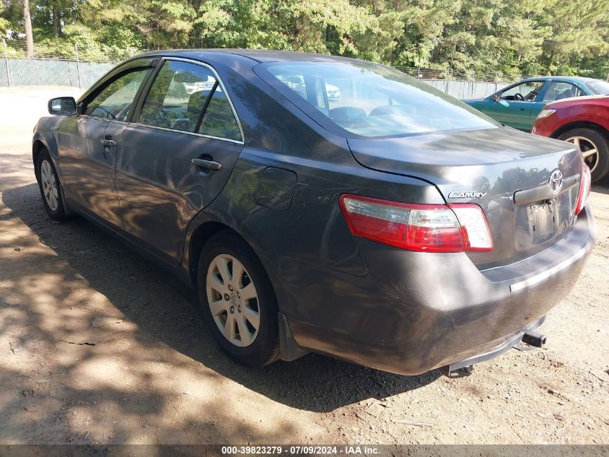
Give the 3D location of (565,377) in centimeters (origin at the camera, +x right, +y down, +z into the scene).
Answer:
(142, 81, 281)

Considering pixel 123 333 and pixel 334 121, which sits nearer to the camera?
pixel 334 121

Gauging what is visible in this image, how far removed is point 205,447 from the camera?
2242 mm

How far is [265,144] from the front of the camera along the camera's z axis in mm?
2523

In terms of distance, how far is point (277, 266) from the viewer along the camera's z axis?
2.36 meters

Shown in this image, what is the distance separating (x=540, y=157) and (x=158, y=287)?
2.69 m

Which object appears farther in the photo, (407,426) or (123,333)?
(123,333)

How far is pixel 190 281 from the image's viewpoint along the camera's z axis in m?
3.10

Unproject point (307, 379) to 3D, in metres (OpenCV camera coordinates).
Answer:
(0.01, 0.81, 2.78)

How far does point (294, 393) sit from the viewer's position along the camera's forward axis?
266 centimetres

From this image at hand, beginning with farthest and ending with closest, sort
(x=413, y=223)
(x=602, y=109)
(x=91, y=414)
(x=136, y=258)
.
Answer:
(x=602, y=109) → (x=136, y=258) → (x=91, y=414) → (x=413, y=223)

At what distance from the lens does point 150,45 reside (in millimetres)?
40584

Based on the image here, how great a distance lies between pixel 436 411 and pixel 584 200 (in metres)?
1.44

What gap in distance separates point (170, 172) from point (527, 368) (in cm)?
233

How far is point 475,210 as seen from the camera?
2.05 m

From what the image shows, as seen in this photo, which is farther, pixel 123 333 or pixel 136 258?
pixel 136 258

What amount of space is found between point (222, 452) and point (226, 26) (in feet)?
121

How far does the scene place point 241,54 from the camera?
310 cm

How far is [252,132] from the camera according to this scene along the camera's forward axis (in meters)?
2.61

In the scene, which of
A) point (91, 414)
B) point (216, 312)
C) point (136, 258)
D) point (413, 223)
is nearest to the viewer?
point (413, 223)

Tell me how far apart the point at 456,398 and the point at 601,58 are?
56529mm

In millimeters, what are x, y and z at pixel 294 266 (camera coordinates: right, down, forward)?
(-47, 167, 2285)

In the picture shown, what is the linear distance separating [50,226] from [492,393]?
4238 millimetres
